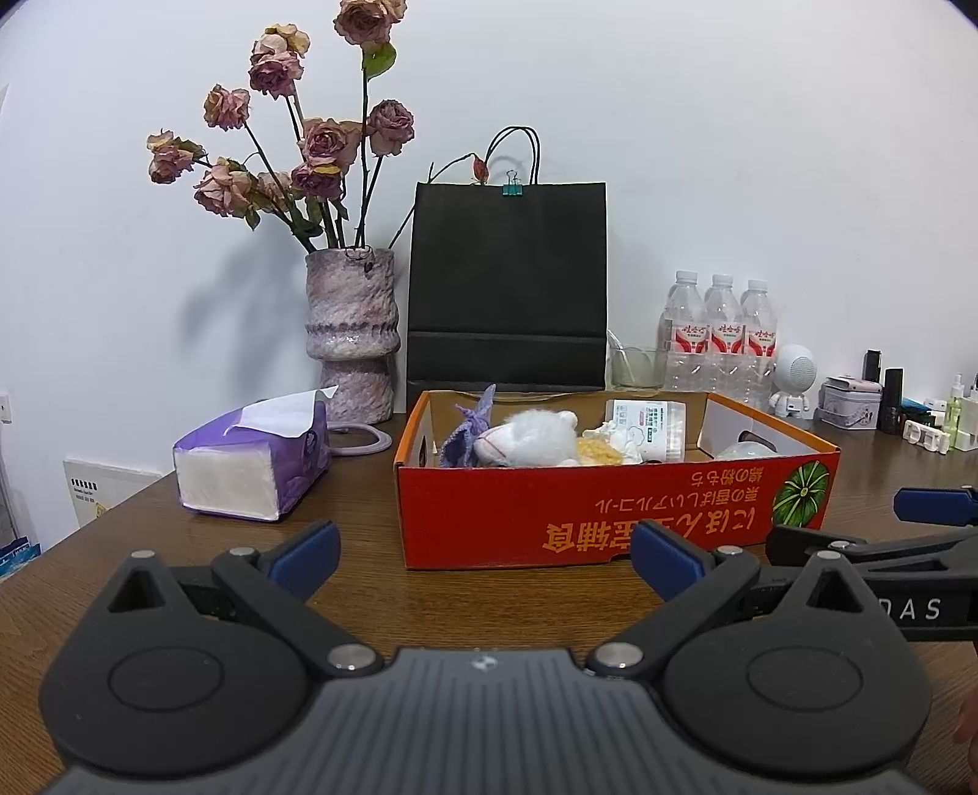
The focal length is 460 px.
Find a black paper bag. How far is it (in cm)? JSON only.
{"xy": [507, 287], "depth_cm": 55.8}
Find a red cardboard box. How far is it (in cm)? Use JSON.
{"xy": [611, 513], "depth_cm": 26.5}
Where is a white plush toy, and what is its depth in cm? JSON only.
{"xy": [531, 437], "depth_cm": 26.4}
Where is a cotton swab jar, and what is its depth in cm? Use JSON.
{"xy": [651, 422], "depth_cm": 43.4}
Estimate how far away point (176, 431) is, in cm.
75.0
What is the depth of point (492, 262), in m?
0.555
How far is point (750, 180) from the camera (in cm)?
58.9
